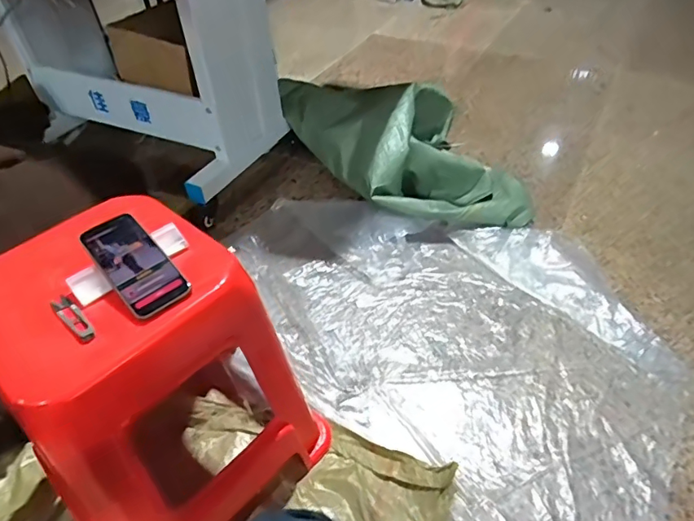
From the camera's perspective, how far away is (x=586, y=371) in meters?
1.106

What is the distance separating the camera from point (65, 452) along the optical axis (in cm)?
56.6

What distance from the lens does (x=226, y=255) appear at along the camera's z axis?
2.249ft

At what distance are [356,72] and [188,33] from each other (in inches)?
49.48

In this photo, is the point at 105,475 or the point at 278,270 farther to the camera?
the point at 278,270

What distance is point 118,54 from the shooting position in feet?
5.433

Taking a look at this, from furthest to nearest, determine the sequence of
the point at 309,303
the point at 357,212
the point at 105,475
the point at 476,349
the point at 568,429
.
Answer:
the point at 357,212, the point at 309,303, the point at 476,349, the point at 568,429, the point at 105,475

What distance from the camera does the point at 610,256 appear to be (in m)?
1.399

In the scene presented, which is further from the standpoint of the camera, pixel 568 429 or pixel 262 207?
pixel 262 207

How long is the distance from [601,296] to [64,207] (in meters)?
1.364

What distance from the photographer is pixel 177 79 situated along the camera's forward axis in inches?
58.36

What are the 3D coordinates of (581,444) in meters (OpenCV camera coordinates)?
(0.474, 0.371, 0.984)

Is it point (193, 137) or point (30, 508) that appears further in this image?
point (193, 137)

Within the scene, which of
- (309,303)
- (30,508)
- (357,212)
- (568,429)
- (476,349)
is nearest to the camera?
(30,508)

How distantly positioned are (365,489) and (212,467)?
0.994ft

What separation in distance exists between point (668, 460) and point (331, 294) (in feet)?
2.674

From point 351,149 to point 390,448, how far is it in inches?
33.63

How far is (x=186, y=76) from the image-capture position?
1478mm

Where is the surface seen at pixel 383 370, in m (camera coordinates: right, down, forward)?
(0.083, 0.254, 1.122)

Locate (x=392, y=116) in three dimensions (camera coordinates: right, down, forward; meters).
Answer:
(0.135, -0.429, 1.455)

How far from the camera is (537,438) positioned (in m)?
0.998

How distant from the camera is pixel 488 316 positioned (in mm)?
1234

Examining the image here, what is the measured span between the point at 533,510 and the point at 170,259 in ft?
2.544
